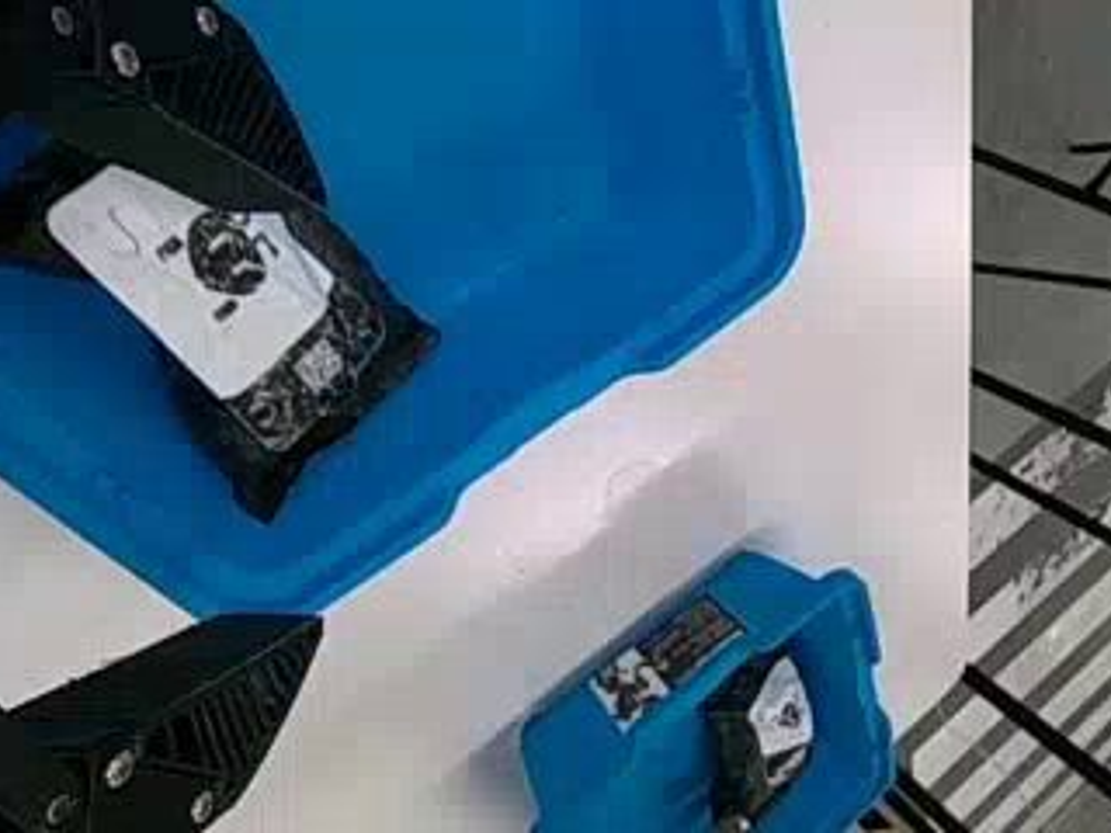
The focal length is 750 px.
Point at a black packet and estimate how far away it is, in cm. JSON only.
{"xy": [758, 716], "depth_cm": 50.1}
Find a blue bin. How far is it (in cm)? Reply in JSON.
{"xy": [550, 137], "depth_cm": 28.4}
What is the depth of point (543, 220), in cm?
29.8
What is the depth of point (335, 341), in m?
0.232
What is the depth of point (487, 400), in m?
0.257
